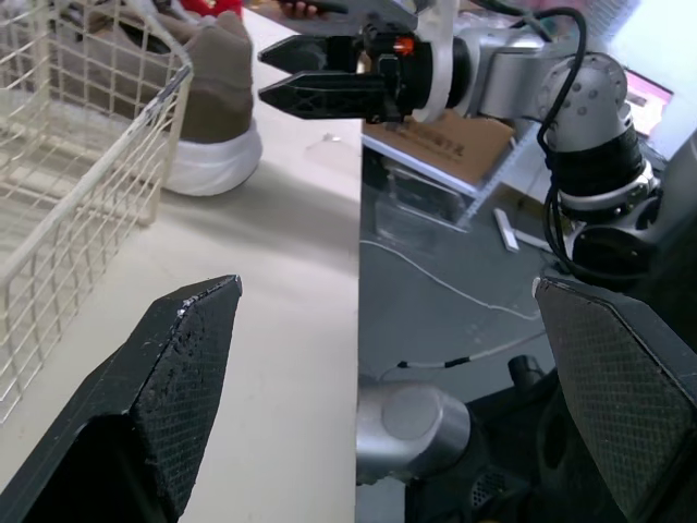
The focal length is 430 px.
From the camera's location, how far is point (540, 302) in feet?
0.337

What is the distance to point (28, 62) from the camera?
22.0 cm

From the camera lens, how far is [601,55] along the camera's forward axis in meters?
0.286

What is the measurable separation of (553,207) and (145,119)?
311mm

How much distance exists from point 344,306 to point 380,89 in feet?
0.474

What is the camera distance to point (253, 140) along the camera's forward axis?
1.012 ft

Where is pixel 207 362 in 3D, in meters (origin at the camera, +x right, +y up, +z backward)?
(-0.027, -0.019, -0.079)

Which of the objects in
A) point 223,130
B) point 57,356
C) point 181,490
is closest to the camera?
point 181,490

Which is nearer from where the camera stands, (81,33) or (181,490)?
(181,490)

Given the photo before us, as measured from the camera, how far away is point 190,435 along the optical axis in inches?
2.80

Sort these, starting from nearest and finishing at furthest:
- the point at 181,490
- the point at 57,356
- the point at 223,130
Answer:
the point at 181,490
the point at 57,356
the point at 223,130

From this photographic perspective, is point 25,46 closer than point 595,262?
Yes

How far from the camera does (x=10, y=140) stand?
0.239 m

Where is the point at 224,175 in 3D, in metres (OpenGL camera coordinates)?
(-0.090, 0.059, -0.300)

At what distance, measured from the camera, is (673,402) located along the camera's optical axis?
0.061m

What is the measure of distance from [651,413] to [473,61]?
285mm

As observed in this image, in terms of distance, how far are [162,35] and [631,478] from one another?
0.230 metres

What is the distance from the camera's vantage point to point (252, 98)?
28.9 cm

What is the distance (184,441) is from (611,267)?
342 millimetres

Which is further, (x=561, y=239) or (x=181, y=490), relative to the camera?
(x=561, y=239)

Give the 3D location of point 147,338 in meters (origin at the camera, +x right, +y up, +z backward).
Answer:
(-0.032, -0.012, -0.067)

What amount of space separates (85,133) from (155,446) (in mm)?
265

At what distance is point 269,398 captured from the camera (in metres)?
0.230
